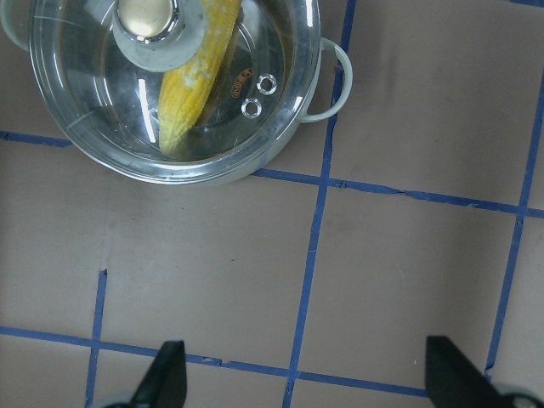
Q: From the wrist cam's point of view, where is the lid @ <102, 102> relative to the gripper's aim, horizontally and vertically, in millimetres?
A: 181 millimetres to the left; 131 millimetres up
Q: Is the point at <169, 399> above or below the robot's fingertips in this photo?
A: below
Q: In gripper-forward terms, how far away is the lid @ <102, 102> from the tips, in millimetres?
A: 244 millimetres
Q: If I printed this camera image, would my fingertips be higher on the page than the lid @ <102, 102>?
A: no
